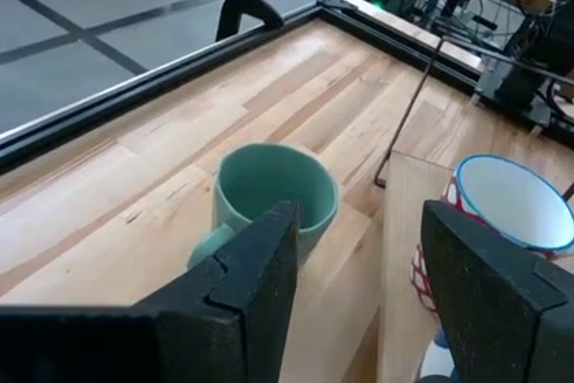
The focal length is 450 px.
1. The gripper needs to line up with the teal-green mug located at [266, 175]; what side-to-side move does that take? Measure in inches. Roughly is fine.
For the teal-green mug located at [266, 175]: 2 in to the left.
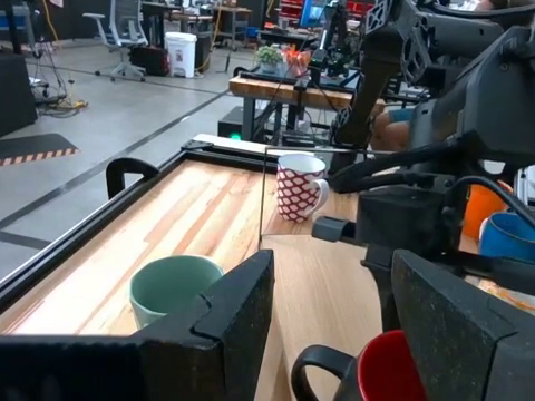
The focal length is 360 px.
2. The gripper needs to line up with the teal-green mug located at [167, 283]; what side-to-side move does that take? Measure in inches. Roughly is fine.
For the teal-green mug located at [167, 283]: 6 in to the left.
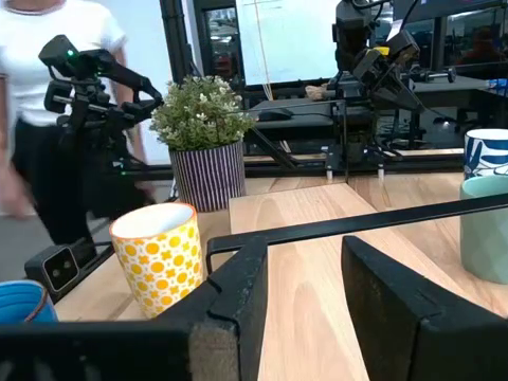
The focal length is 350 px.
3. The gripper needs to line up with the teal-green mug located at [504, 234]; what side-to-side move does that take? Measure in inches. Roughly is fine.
For the teal-green mug located at [504, 234]: 9 in to the right.
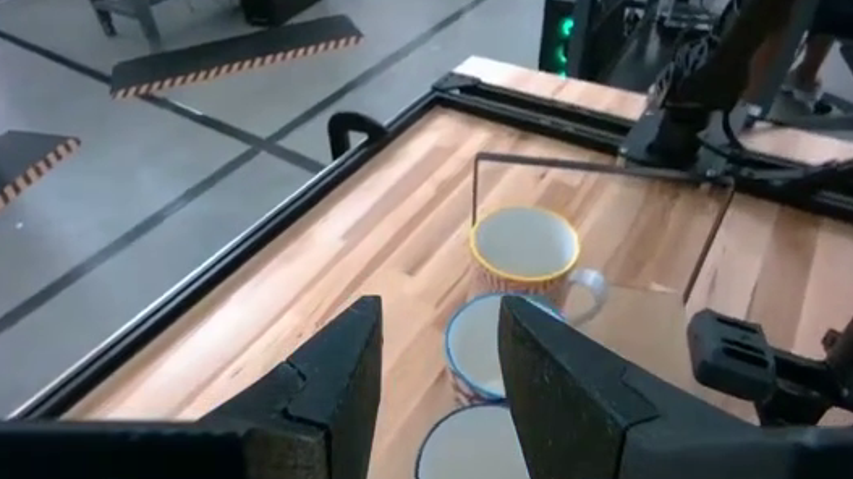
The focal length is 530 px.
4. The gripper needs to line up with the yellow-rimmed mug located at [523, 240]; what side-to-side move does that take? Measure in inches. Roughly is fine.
For the yellow-rimmed mug located at [523, 240]: 3 in to the right.
